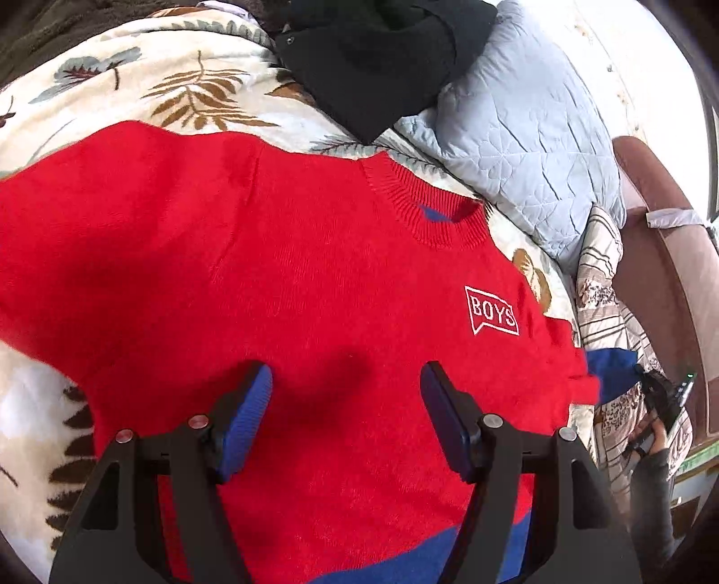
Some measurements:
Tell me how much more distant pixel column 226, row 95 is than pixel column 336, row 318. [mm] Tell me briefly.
Pixel column 226, row 95 is 50mm farther back.
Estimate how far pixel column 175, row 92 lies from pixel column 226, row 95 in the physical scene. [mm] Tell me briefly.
Roughly 59mm.
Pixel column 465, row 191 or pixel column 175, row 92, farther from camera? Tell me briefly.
Pixel column 465, row 191 lies farther out.
